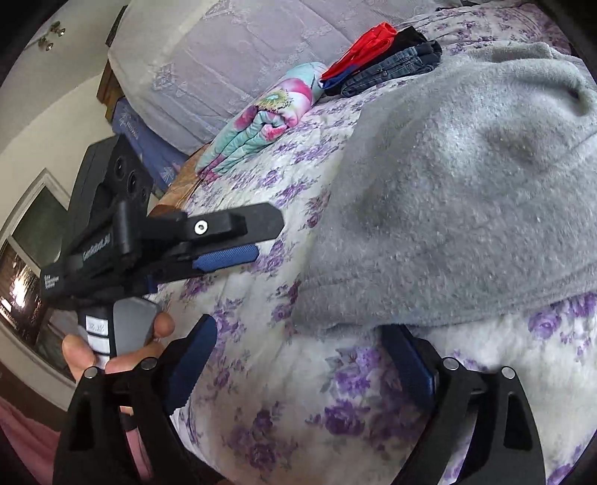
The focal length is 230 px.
**Question:** Compute the depth of pixel (155, 89) in camera coordinates. In inches, please.
**Answer:** 29.4

**Question:** In this picture, how far from the camera is pixel (440, 141)? In inches, please.
**Answer:** 2.8

**Question:** If I drew a straight line from pixel (459, 202) to pixel (440, 141), how long would it be? In inches, please.
**Answer:** 1.1

